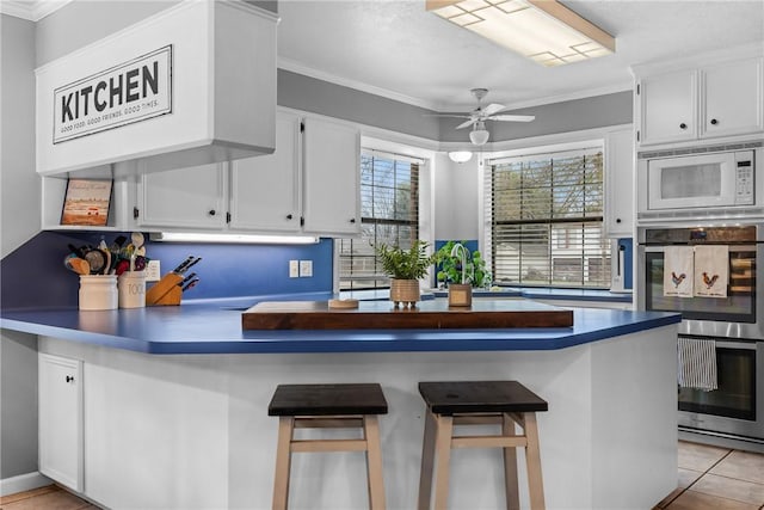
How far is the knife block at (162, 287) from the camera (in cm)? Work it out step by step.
Edge pixels: (146, 292), (181, 292)
Real size ≈ 20.4 cm
Apparent size = 181 - 146 = 35 px
Focal length ≈ 640 px
Distance = focal length · real size / apparent size = 640 · 20.4 / 35 = 373.0 cm
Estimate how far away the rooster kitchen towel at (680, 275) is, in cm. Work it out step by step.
Edge pixels: (678, 245), (678, 297)
Real size ≈ 33.6 cm
Apparent size = 297 - 245 = 52 px
Distance = focal length · real size / apparent size = 640 · 33.6 / 52 = 413.5 cm
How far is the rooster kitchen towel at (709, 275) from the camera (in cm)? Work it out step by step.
Edge pixels: (711, 245), (711, 297)
Real size ≈ 33.1 cm
Apparent size = 297 - 245 = 52 px
Distance = focal length · real size / apparent size = 640 · 33.1 / 52 = 407.4 cm
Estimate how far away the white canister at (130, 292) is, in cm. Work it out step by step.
Edge pixels: (132, 271), (132, 308)
Real size ≈ 20.7 cm
Apparent size = 308 - 271 = 37 px
Distance = focal length · real size / apparent size = 640 · 20.7 / 37 = 358.1 cm
